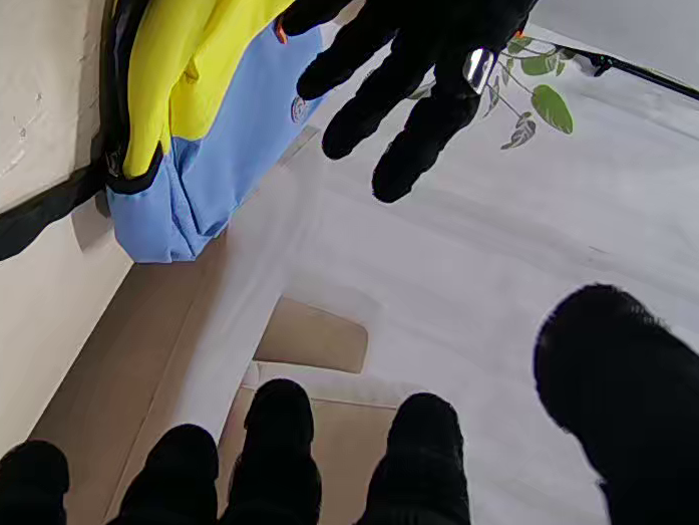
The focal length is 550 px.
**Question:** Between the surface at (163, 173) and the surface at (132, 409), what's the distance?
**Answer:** Around 318 mm.

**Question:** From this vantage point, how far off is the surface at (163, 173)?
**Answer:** Around 347 mm.

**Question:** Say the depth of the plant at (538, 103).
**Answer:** Around 1031 mm.

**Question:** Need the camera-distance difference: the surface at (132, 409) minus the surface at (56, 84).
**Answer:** Around 329 mm.

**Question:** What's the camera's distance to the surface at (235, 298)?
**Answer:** Around 643 mm.

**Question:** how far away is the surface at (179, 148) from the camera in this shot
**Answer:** Around 375 mm.

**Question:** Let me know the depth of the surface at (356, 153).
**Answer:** Around 847 mm.

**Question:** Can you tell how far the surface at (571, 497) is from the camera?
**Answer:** Around 629 mm.

